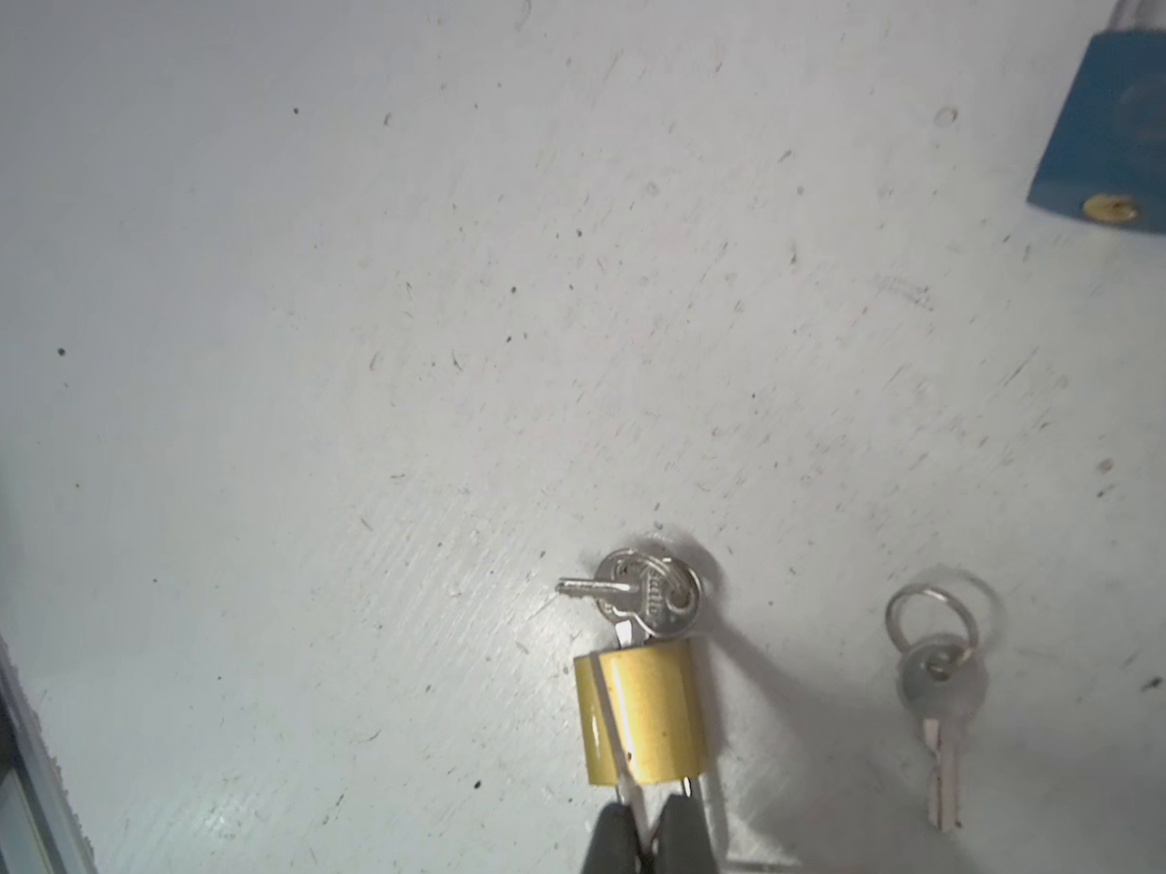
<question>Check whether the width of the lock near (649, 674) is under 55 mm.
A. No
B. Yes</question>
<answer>B. Yes</answer>
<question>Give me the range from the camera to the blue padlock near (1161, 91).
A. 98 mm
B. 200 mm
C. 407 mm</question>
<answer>A. 98 mm</answer>
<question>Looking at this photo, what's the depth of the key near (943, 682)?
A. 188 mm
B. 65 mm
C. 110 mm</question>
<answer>C. 110 mm</answer>
